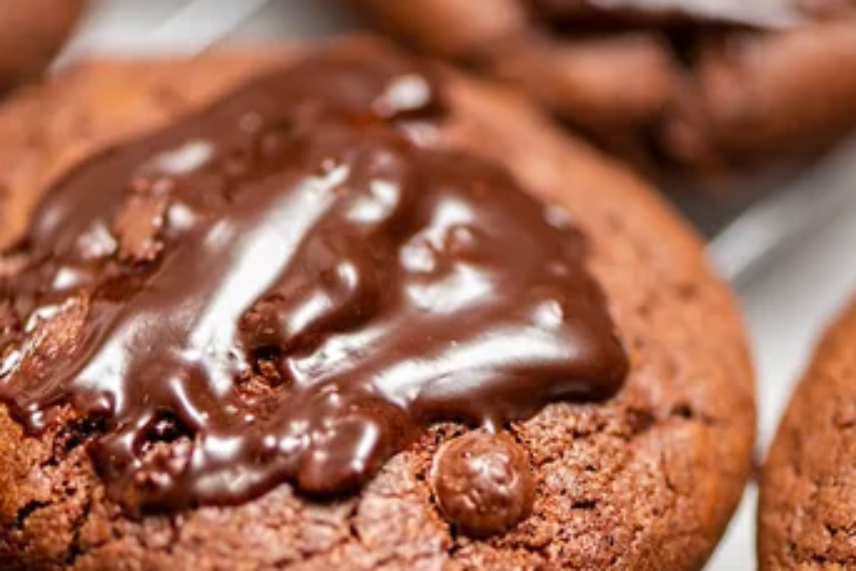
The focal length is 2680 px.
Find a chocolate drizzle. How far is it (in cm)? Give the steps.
Position in the image: (296, 294)
Opposite edges: (1, 334), (581, 254)
Size in the image = √((581 - 1)² + (334 - 254)²) = 585 px
True size ≈ 5.1 cm
Distance from the camera = focal length × true size / size in the image = 2680 × 5.1 / 585 = 23.4 cm
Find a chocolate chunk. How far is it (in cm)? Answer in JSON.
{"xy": [484, 484], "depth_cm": 22.7}
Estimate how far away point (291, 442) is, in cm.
22.5
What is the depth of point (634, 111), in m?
0.274
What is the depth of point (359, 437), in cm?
22.5
